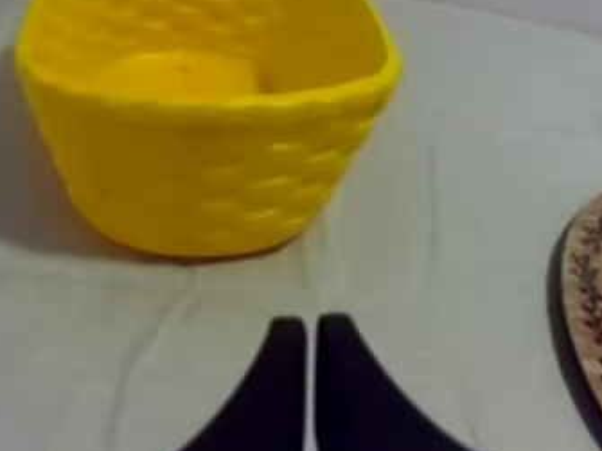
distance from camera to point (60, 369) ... 32.3 cm
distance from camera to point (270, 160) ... 33.4 cm
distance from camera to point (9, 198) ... 41.0 cm
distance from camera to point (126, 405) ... 31.4 cm
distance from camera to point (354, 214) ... 44.5 cm
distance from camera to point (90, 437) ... 29.8 cm
